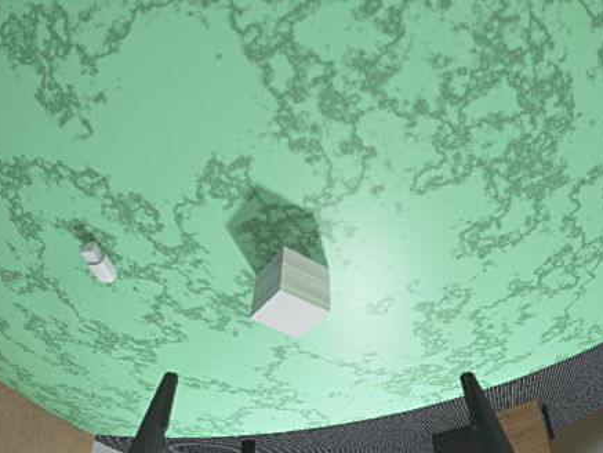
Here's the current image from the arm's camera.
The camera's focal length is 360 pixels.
Please identify which of the surface at (x=32, y=104) and the plug located at (x=98, y=263) is nearest the camera.
the surface at (x=32, y=104)
the depth at the block located at (x=291, y=293)?
26.0 cm
From the camera, how far is the surface at (x=286, y=86)?
20.5 cm
Need the farther of the surface at (x=403, y=180) and the surface at (x=272, y=18) from the camera.
the surface at (x=403, y=180)
Measure the straight-line distance from the plug located at (x=98, y=263) to the block located at (x=291, y=293).
18.1 cm
